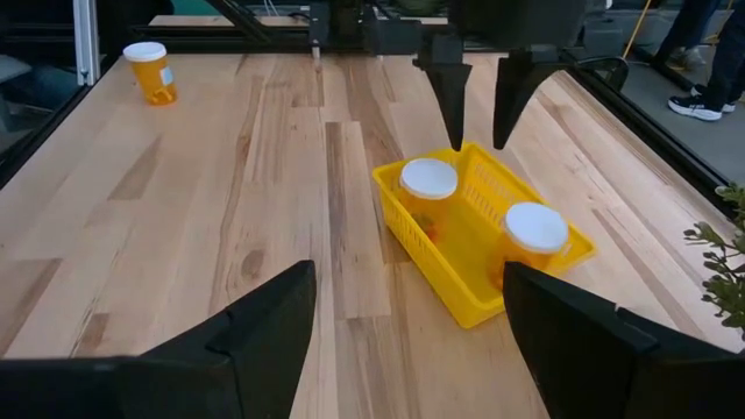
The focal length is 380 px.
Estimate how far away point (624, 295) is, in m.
0.31
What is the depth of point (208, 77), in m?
0.56
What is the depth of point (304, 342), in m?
0.09
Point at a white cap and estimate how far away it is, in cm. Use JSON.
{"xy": [537, 227], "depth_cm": 26.7}
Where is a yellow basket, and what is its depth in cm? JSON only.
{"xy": [446, 272], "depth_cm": 26.0}
